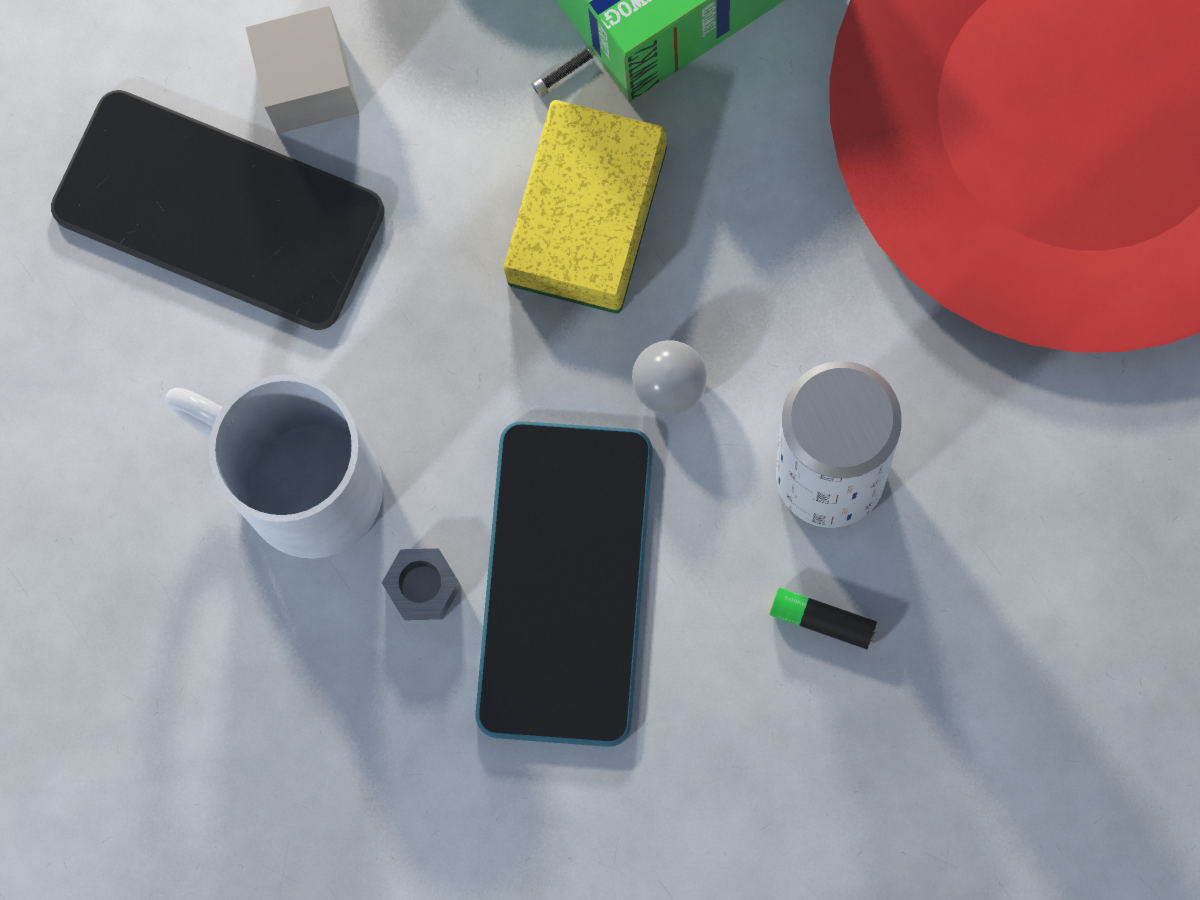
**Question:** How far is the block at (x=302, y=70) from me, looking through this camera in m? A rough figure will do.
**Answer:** 1.4 m

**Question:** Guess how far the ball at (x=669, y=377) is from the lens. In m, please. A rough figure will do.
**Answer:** 1.4 m

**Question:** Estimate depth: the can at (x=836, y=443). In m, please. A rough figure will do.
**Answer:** 1.3 m

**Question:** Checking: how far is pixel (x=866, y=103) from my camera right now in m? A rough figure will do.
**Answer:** 1.4 m

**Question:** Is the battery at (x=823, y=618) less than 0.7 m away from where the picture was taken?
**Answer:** no

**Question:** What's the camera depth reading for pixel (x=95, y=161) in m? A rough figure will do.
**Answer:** 1.5 m

